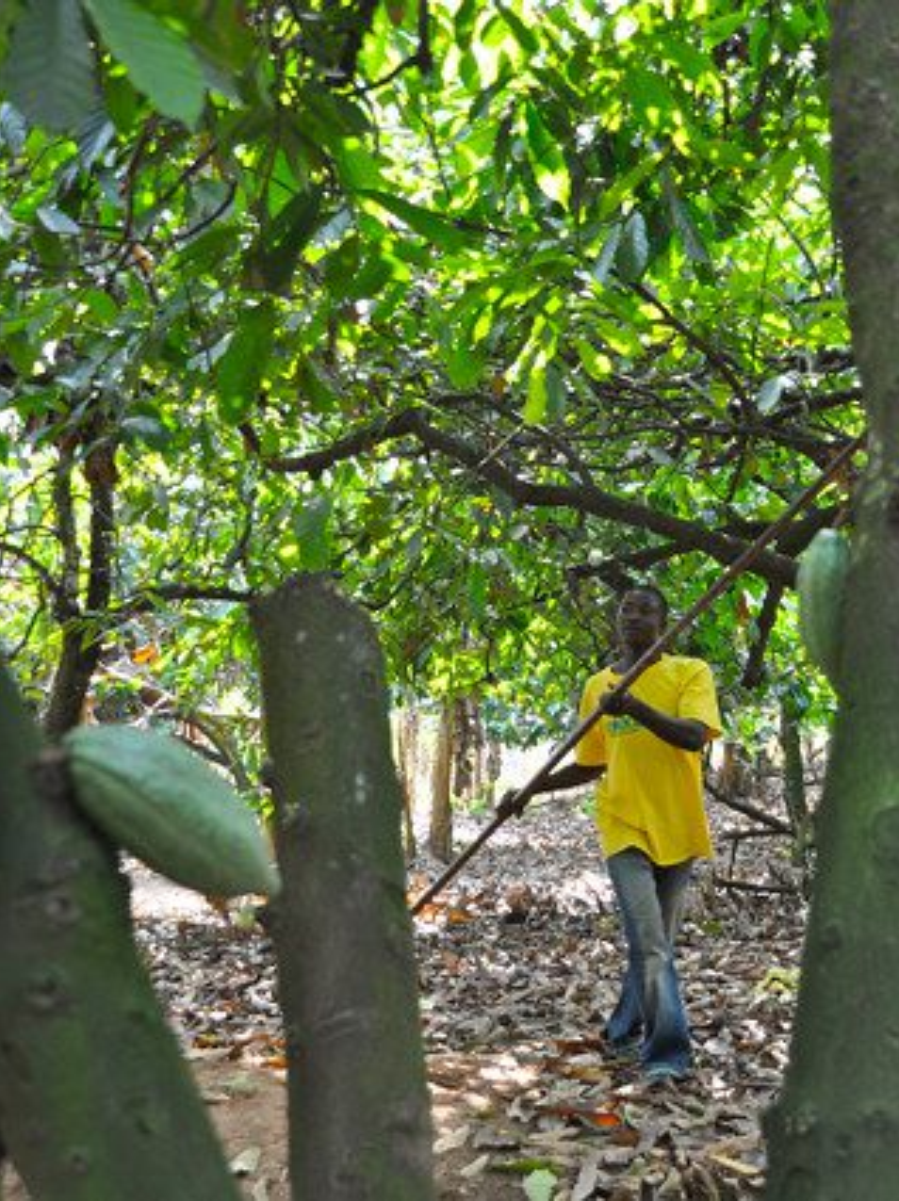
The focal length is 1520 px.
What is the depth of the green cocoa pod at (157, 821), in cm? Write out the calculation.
Edge pixels: (68, 734), (279, 889)
Physical size ~ 14.7 cm
Size in pixels = sqrt((279 - 68)**2 + (889 - 734)**2) = 262 px
Depth = focal length * physical size / size in pixels = 1520 * 14.7 / 262 = 85.3 cm
